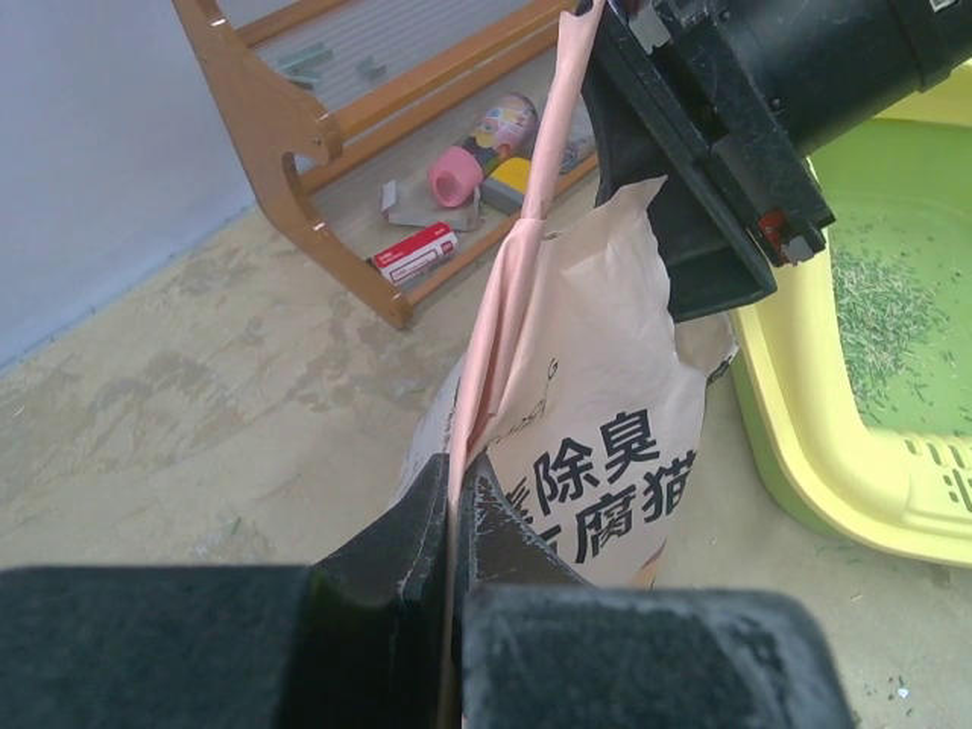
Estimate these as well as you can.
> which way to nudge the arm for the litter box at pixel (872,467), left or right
right
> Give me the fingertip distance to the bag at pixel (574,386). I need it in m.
0.052 m
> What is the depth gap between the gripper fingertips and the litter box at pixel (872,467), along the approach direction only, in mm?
83 mm
